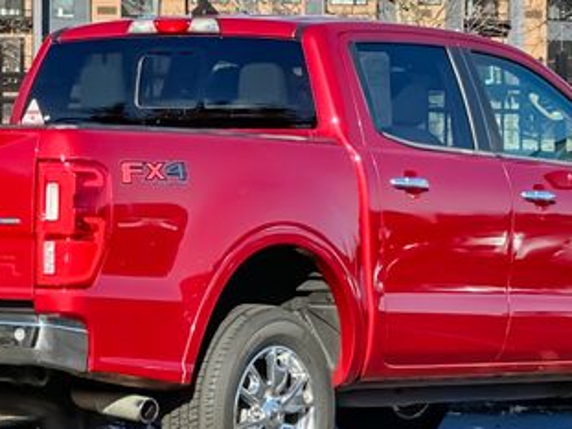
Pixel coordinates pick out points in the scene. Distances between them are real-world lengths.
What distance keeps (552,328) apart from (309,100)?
71.2 inches

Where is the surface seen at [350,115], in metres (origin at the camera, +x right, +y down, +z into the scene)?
(0.28, -0.43, 9.02)

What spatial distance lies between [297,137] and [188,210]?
991mm

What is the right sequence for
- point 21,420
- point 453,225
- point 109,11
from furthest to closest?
point 109,11
point 21,420
point 453,225

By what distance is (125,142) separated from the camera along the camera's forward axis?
25.6 ft

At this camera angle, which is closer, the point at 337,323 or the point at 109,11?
the point at 337,323

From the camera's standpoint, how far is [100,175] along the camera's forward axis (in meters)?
7.67

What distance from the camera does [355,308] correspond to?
351 inches

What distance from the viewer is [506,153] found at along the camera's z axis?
32.3ft

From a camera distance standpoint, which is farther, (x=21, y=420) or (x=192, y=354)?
(x=21, y=420)

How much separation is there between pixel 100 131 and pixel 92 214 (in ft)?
1.02

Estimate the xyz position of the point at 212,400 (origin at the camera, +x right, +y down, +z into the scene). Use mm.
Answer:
(-289, 729, 8199)

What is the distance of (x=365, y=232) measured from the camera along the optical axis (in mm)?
8924

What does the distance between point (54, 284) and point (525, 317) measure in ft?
9.57

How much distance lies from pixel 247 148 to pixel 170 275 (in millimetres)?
677

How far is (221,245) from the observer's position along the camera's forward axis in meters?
8.17

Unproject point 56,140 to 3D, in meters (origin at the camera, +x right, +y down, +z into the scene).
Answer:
(-0.84, -0.27, 7.60)

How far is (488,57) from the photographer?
1006 cm

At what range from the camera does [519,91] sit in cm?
1017

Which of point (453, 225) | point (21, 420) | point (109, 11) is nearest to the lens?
point (453, 225)

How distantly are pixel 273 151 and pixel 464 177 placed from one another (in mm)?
1318

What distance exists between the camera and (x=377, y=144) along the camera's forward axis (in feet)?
29.8
